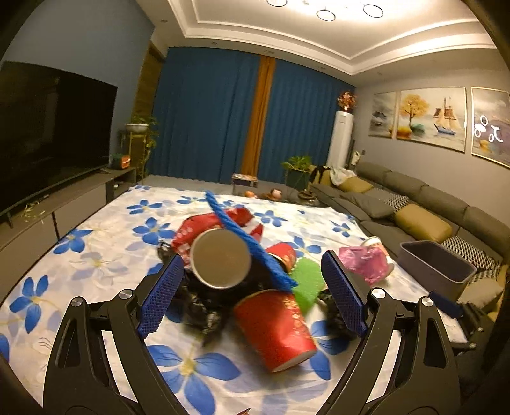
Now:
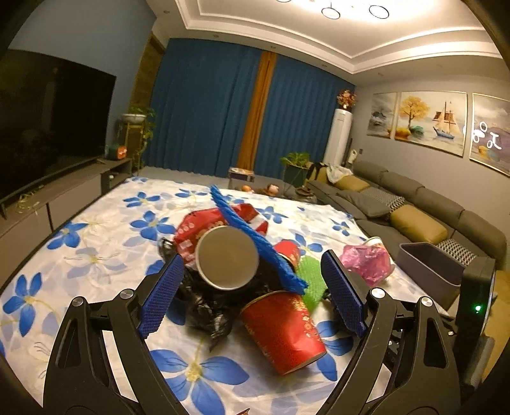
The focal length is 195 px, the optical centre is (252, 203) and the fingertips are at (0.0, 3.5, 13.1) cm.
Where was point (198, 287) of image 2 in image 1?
[193, 286]
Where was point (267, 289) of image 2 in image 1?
[261, 289]
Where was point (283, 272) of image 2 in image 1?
[273, 272]
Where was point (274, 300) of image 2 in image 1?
[264, 298]
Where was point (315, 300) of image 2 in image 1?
[308, 300]
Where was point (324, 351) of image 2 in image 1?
[314, 349]
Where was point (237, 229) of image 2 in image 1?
[229, 231]
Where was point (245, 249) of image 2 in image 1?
[238, 250]
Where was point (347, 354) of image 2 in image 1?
[342, 353]
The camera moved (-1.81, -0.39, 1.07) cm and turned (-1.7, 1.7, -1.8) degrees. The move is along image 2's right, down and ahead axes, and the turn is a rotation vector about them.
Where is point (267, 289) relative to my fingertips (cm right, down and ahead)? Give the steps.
In image 1: (261, 289)
Lens distortion: too large to triangulate
Depth ≈ 20.3 cm
Right of the camera ≈ 1.7 cm
Down from the camera ≈ 9.7 cm
From the fingertips = (right, down, depth) − fingertips = (1.7, 9.7, 20.3) − (0.0, 3.5, 13.1) = (1.7, 6.2, 7.2) cm
If I closed now, would that point be between the fingertips? no
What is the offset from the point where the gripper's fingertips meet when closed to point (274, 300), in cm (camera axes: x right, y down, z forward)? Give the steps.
In image 1: (264, 298)
Lens distortion: small
Corrected for the turn = (264, 298) rotated by (1.7, -1.7, 1.8) degrees = (255, 291)
Parallax in x = 255 − 274 = -19 px
Pixels from centre = 255 − 252 = 3 px
Depth = (focal length × move right − pixels from centre × move ahead) / parallax = (195 × (-1.81) − 3 × 1.07) / (-19) = (-352.95 − 3.21) / (-19) = -356.16 / (-19) = 18.7 cm
Right of the camera ≈ 2.3 cm
Down from the camera ≈ 10.3 cm
From the fingertips = (right, down, depth) − fingertips = (2.3, 10.3, 18.7) − (0.0, 3.5, 13.1) = (2.3, 6.8, 5.6) cm
If I closed now, would that point be between the fingertips? no
